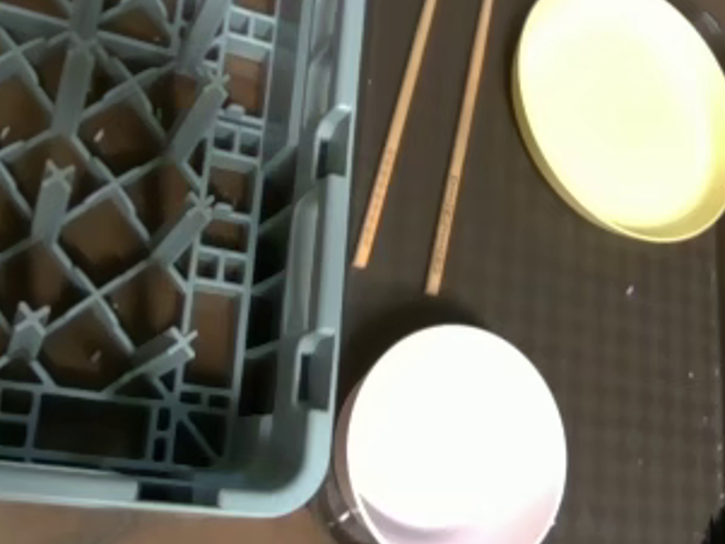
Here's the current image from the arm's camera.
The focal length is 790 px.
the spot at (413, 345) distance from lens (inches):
15
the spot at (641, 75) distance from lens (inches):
21
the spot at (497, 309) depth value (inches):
18
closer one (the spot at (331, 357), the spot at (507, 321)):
spot at (331, 357)
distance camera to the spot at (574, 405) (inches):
18
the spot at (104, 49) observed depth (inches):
15
